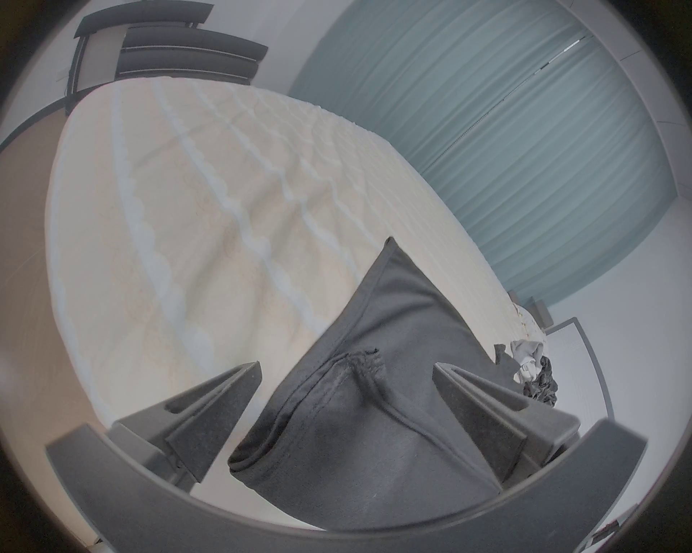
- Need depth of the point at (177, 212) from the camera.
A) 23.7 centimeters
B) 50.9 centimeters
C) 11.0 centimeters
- C
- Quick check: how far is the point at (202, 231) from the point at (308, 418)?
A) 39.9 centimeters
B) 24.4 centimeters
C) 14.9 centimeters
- C
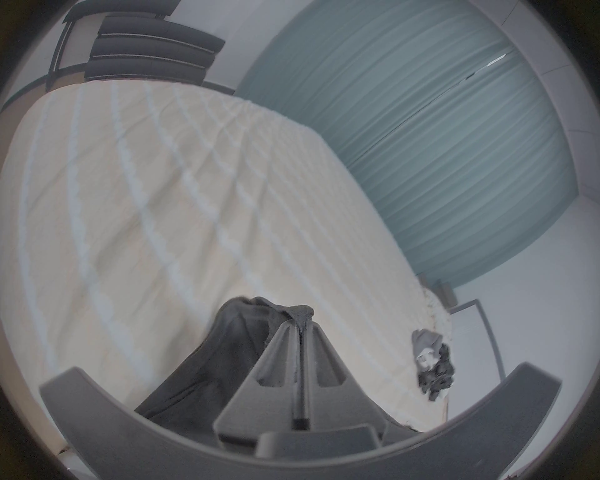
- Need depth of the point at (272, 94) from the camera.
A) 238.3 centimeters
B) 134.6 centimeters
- B
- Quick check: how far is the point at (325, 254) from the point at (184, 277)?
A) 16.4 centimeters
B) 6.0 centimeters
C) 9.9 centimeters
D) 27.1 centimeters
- D
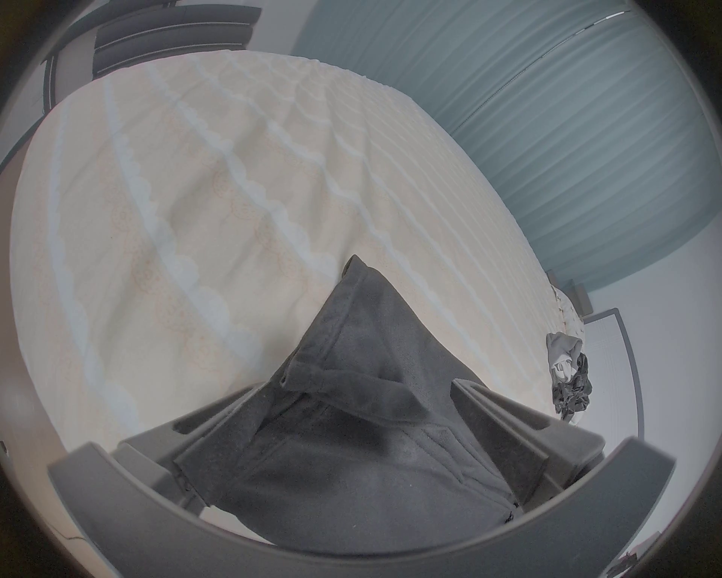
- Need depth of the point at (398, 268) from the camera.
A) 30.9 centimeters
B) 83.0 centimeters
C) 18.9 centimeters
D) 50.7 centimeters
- C
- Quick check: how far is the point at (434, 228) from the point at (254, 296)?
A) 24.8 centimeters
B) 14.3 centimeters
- A
